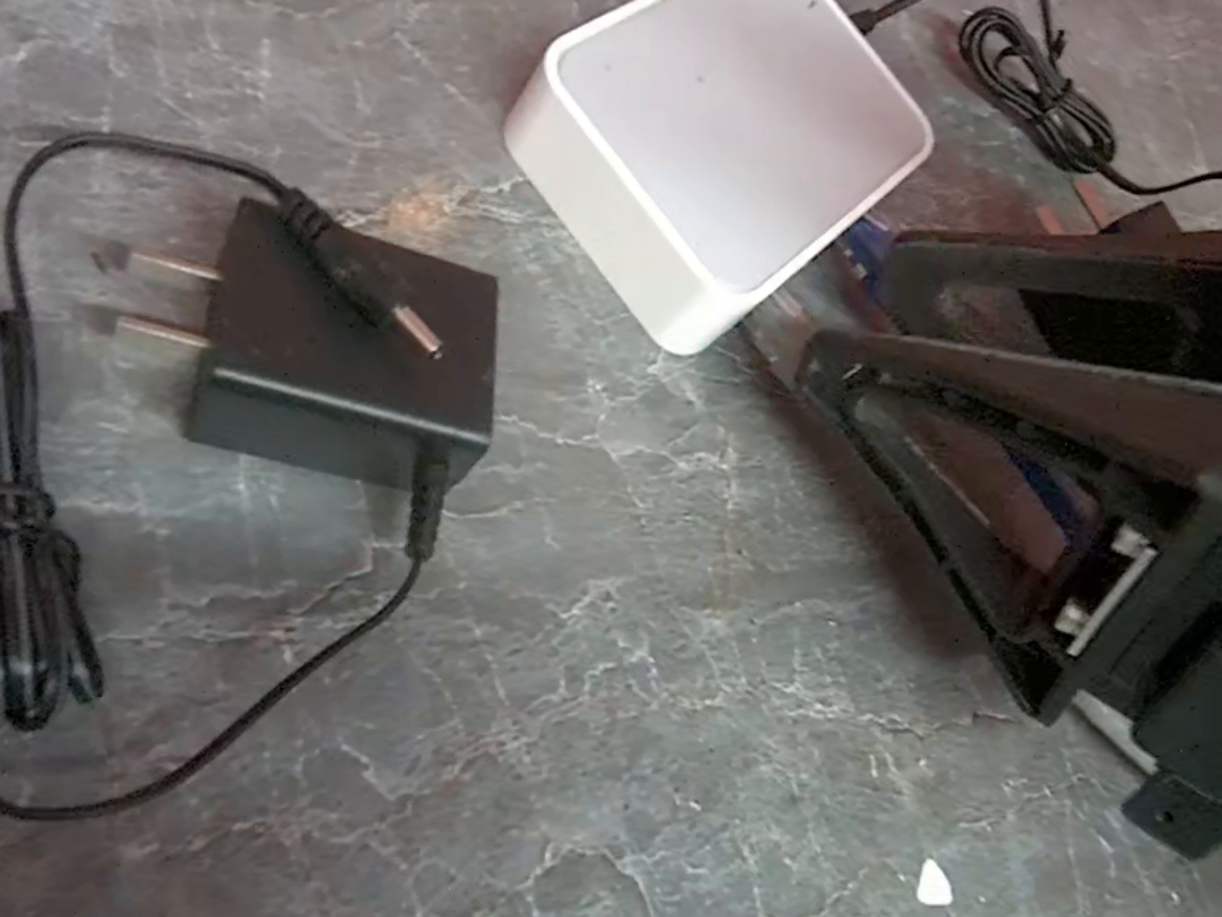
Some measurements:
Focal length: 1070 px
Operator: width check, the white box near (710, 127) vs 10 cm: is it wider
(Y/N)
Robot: N
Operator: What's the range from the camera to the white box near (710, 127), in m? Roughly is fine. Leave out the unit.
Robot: 0.24
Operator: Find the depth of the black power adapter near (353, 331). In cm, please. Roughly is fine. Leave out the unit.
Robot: 18
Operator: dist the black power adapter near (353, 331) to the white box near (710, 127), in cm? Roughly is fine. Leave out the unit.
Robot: 11
